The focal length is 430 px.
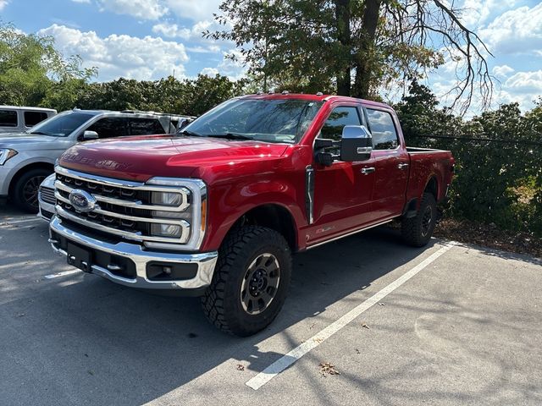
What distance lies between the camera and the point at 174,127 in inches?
338

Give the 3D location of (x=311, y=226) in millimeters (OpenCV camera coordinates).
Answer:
(372, 215, 3977)

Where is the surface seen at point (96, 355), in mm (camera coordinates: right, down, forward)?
(-1268, 1114, 3133)

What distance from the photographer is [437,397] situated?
2.89 m

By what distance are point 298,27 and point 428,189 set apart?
4636 mm

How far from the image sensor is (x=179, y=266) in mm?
2936

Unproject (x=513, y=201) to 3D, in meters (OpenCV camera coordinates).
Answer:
(4.30, -0.02, 7.62)

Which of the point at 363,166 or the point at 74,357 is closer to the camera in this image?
the point at 74,357

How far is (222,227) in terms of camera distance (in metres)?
3.07

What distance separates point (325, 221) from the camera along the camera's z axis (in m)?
4.17

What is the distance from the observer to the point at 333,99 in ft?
14.8

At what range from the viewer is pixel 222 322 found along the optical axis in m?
3.25

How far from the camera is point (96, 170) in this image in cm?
319

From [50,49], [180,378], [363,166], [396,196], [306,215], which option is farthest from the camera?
[50,49]

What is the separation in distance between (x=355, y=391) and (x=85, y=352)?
1964 millimetres

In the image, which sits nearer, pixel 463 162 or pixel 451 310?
pixel 451 310

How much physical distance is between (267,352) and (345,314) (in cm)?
109

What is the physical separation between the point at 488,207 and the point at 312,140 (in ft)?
17.1

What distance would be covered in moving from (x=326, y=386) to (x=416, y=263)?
3.38m

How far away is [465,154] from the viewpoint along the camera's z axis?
26.2 ft

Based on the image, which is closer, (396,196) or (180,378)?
(180,378)

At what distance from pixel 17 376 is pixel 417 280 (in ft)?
13.7

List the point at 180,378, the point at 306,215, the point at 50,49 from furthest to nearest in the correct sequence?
1. the point at 50,49
2. the point at 306,215
3. the point at 180,378
